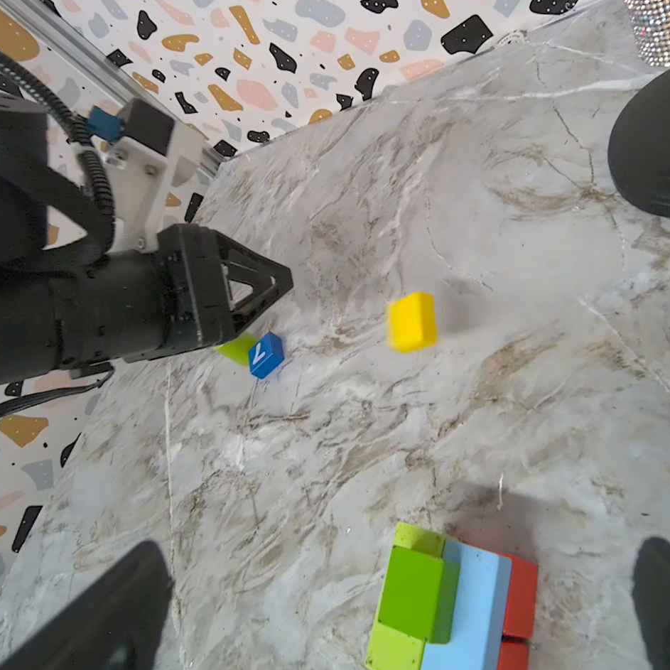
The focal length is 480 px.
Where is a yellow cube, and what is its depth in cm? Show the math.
Pixel: (411, 321)
Edges: (408, 294), (414, 351)
Apparent size = √((414 − 408)² + (351 − 294)²) = 57 px
True size ≈ 3.7 cm
Distance from the camera = focal length × true size / apparent size = 480 × 3.7 / 57 = 31.2 cm
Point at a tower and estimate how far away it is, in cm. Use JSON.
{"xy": [453, 623], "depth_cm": 20.6}
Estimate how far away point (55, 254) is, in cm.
23.1
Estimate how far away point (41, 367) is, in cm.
22.9
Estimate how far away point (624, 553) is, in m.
0.22
